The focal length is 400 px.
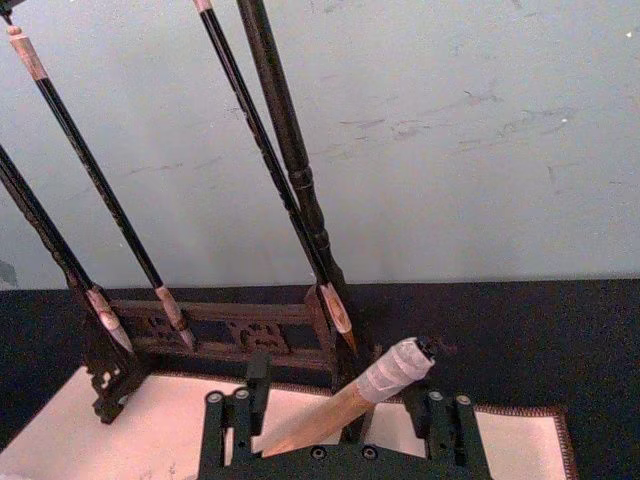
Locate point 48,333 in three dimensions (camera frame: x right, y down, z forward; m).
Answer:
(-0.388, 0.135, 0.562)

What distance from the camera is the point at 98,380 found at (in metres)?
0.37

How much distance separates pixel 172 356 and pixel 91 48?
33.1 centimetres

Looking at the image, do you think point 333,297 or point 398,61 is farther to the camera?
point 398,61

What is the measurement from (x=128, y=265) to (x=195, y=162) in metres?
0.24

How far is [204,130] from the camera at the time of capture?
1.340 feet

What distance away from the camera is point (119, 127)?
442 millimetres

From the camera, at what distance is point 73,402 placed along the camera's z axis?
0.41 metres

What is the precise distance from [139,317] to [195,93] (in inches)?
8.67

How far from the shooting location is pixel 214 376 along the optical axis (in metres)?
0.39

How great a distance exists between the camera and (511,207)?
13.77 inches

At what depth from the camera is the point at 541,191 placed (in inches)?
13.14

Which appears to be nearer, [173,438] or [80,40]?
[173,438]

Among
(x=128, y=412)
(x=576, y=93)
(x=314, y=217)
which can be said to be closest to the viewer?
(x=314, y=217)

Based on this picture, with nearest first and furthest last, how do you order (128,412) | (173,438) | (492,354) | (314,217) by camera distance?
(314,217), (492,354), (173,438), (128,412)

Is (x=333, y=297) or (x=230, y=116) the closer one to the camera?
(x=333, y=297)

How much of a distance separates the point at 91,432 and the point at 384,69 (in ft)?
1.39

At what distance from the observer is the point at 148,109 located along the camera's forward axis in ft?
1.36

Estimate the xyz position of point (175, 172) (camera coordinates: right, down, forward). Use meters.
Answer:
(-0.164, -0.078, 0.453)

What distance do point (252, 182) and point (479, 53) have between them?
0.25 meters

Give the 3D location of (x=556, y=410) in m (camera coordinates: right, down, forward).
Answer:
(0.162, 0.116, 0.265)

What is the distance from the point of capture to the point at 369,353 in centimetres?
30.5

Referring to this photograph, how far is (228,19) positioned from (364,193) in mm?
196
